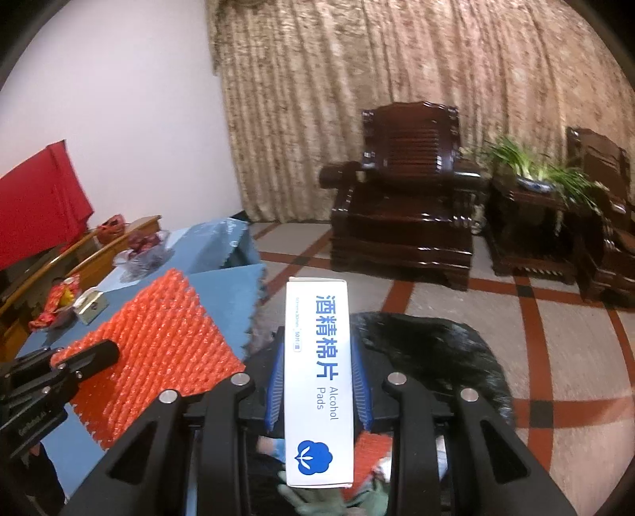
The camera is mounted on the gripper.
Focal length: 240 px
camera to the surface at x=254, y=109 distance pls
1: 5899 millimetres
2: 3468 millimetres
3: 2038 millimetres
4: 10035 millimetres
3
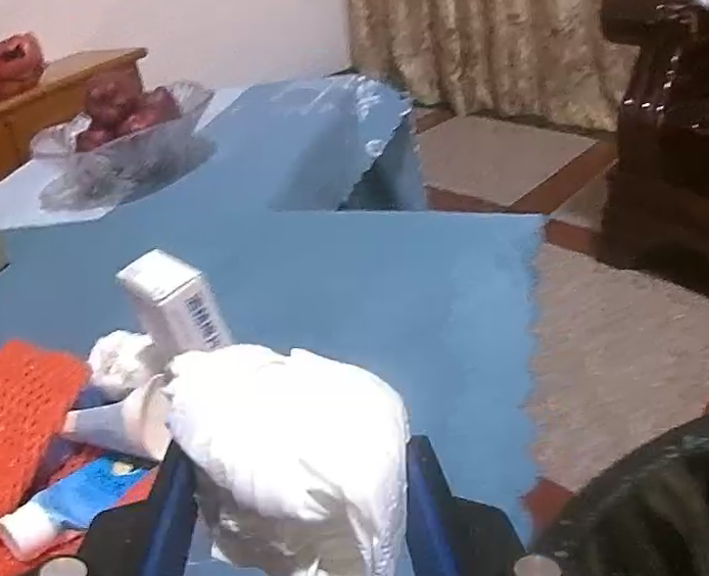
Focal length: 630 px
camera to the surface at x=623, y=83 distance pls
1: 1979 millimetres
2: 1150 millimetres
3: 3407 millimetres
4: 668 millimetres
1
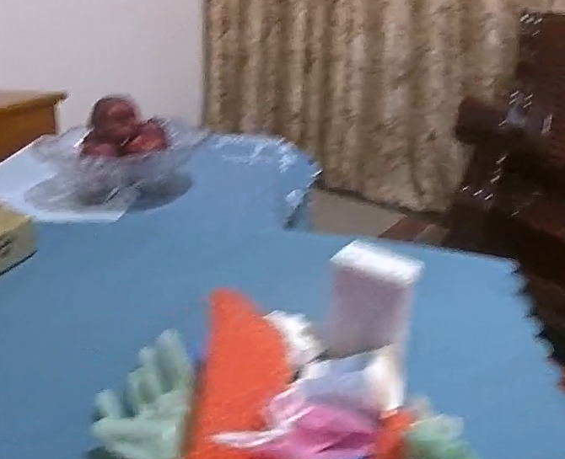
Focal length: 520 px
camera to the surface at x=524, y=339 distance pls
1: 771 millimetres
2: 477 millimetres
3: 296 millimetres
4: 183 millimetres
2
